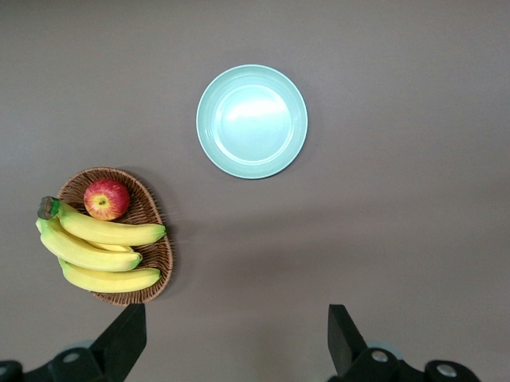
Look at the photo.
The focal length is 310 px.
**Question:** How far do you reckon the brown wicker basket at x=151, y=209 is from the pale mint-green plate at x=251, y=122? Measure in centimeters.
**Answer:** 24.8cm

